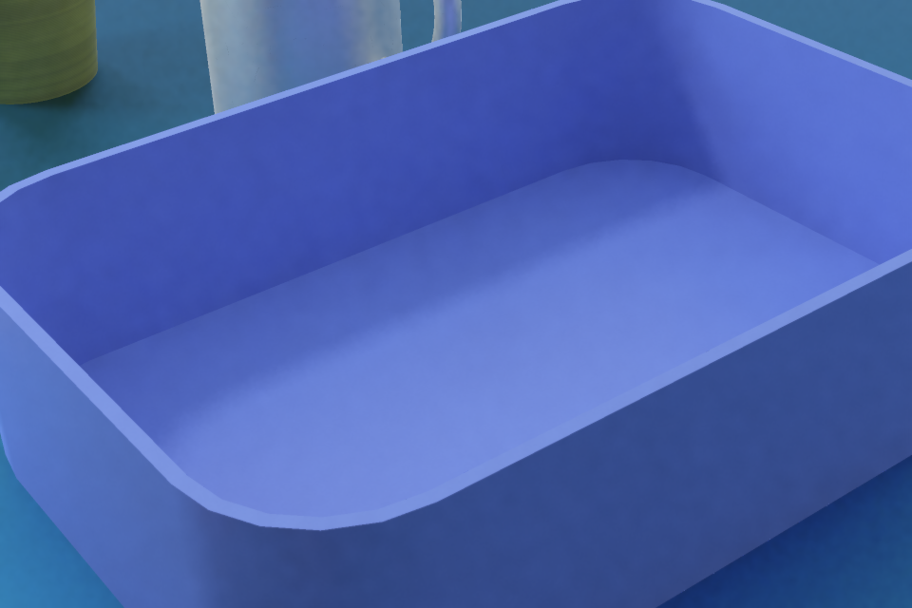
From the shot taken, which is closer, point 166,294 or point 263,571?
point 263,571

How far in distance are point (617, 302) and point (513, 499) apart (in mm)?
176

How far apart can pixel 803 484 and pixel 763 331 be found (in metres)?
0.058

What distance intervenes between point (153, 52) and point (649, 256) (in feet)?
0.900

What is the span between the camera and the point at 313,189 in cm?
51.9

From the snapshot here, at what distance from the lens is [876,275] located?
1.302 feet

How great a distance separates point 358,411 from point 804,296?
150 millimetres

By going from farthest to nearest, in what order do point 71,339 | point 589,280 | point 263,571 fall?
point 589,280 → point 71,339 → point 263,571

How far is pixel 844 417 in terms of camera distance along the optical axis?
0.414 m

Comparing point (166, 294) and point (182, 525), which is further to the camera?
point (166, 294)

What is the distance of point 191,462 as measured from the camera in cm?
44.9

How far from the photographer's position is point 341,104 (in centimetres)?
51.1

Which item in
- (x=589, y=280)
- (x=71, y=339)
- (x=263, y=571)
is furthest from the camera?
(x=589, y=280)

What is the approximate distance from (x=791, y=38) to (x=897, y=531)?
0.179m

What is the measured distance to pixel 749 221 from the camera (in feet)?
1.806

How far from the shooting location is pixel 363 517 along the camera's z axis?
1.069ft

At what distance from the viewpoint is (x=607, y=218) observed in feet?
1.825

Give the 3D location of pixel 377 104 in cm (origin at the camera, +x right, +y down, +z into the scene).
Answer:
(-2.6, -6.5, 52.0)

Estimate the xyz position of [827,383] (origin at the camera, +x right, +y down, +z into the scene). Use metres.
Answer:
(0.094, 0.020, 0.402)

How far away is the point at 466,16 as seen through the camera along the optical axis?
720mm

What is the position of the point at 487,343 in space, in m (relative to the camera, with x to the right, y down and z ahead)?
(0.010, 0.012, 0.493)

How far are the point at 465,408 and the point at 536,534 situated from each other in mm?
113
